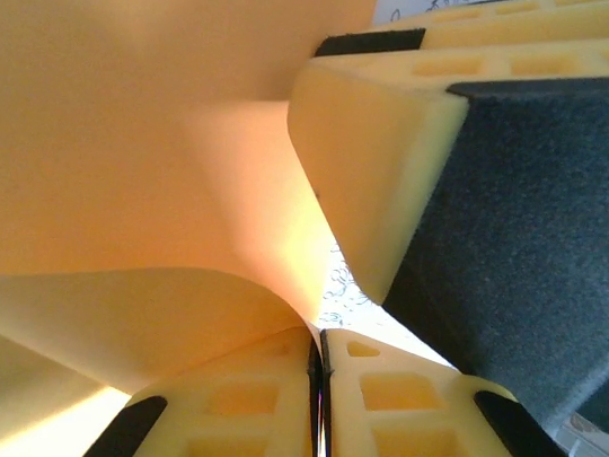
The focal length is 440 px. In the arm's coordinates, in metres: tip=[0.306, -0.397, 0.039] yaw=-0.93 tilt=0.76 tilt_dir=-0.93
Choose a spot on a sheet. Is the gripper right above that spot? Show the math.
Sheet: at (117, 85)
Going straight down, the gripper lands at: (258, 299)
Offset right in the picture: about -0.023 m
Offset up in the picture: about 0.056 m
Picture right, in the arm's axes = (cos(yaw), sin(yaw)) = (cos(-0.93), sin(-0.93)) = (0.598, -0.802)
Picture up, in the arm's axes = (-sin(yaw), cos(yaw)) = (0.802, 0.598)
Move = offset right * picture right + offset up * picture up = -0.023 * (0.598, -0.802) + 0.056 * (0.802, 0.598) = (0.031, 0.052) m
New position = tip + move = (0.306, -0.397) + (0.031, 0.052) = (0.337, -0.345) m
Distance to move = sqrt(0.031^2 + 0.052^2) = 0.061 m
Lined up (within 0.02 m)? 0.061 >= 0.02, so no
